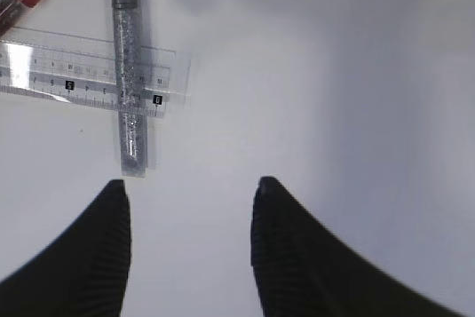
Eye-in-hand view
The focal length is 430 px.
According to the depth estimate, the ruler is 0.241 metres from the camera.
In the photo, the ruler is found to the left of the gripper.
